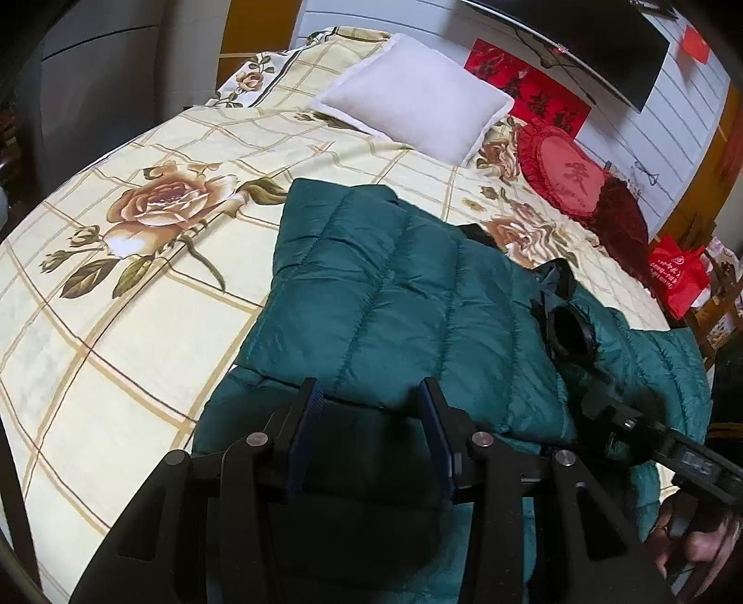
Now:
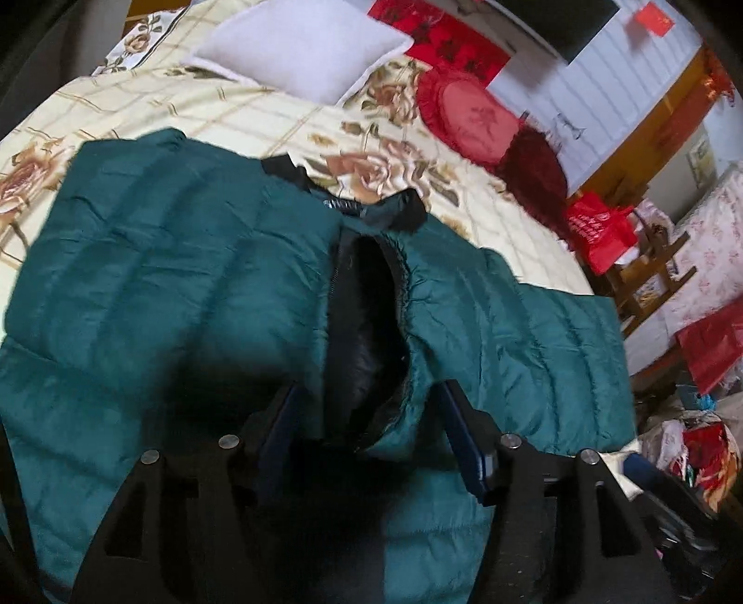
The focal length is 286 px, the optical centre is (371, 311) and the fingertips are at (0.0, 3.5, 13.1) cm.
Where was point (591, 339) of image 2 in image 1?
[679, 364]
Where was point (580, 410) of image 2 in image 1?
[676, 418]
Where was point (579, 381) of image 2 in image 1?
[673, 396]
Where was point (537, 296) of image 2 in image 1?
[640, 338]
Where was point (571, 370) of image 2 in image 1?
[667, 389]
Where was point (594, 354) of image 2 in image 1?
[681, 374]
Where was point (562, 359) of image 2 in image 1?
[661, 383]
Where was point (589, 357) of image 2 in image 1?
[677, 377]
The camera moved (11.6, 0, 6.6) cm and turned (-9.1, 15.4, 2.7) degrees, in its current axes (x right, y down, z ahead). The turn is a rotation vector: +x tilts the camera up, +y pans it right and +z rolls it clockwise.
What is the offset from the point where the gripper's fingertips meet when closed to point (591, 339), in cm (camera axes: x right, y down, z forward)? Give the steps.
Match in image 1: (679, 364)
Lens distortion: too large to triangulate
Depth ~ 20.9 cm
Right of the camera ~ 20.7 cm
Down from the camera ~ 2.7 cm
From the fingertips = (right, down, depth) - fingertips = (20.7, 2.7, 20.9) - (0.0, 3.5, 13.1) = (20.7, -0.8, 7.8) cm
Between the fingers? no
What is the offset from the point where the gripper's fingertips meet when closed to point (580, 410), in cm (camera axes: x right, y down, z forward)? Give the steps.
Match in image 1: (676, 418)
Lens distortion: too large to triangulate
Depth ~ 16.7 cm
Right of the camera ~ 16.0 cm
Down from the camera ~ 7.6 cm
From the fingertips = (right, down, depth) - fingertips = (16.0, 7.6, 16.7) - (0.0, 3.5, 13.1) = (16.0, 4.1, 3.6) cm
Between the fingers? no
